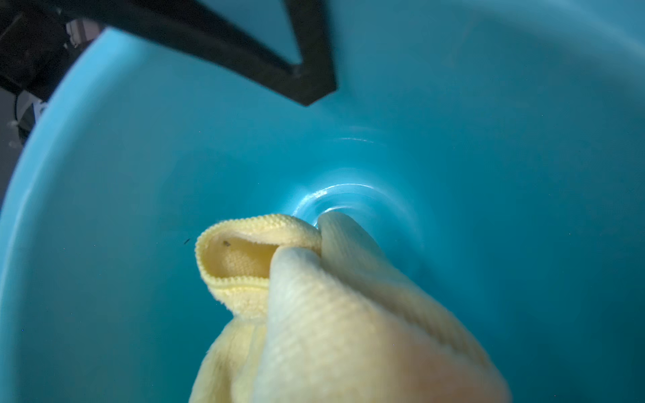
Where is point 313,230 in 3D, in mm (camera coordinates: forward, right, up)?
(90, -1, -12)

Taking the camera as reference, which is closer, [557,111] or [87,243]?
[557,111]

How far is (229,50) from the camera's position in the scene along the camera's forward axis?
6.9cm

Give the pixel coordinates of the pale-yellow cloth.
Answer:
(314, 314)

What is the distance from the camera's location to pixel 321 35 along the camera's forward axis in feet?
0.219

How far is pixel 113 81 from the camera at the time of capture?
0.074 meters

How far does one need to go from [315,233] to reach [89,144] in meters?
0.086

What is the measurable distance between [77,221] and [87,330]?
37 mm

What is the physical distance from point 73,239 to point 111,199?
0.055ft

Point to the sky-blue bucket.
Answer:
(140,175)

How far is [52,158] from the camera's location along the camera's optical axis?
0.250 ft

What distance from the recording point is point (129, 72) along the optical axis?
7.4 centimetres

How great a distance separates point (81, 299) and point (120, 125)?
60 mm

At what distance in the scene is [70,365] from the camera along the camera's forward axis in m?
0.076

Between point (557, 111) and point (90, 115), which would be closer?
point (557, 111)

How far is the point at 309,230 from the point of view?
0.289ft

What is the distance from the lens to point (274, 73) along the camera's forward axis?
77 millimetres

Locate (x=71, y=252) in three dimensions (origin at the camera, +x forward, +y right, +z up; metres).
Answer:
(0.080, -0.086, -0.018)
